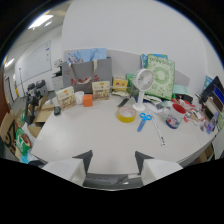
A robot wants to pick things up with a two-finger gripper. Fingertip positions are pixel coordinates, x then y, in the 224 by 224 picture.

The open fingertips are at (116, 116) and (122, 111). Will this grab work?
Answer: No

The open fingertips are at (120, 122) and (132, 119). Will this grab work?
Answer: No

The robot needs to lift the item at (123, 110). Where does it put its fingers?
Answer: [[115, 113], [123, 114]]

